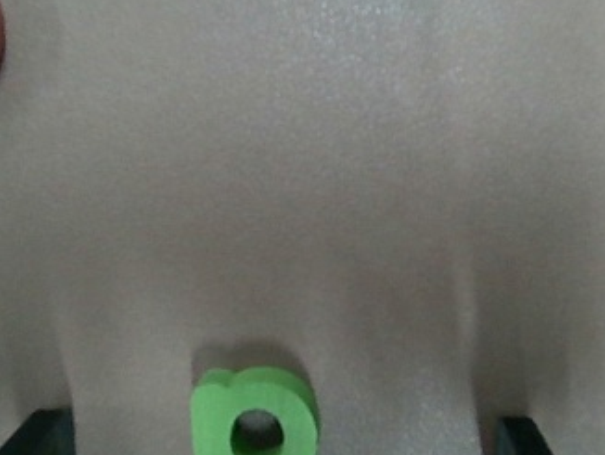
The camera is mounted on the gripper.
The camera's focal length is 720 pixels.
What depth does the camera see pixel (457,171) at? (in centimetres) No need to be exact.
14 cm
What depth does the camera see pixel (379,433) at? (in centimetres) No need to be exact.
15 cm
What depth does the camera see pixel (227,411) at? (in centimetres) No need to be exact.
14 cm
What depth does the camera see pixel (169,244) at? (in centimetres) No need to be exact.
14 cm
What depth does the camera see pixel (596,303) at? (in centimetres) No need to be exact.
14 cm
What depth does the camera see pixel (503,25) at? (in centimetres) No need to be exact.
13 cm
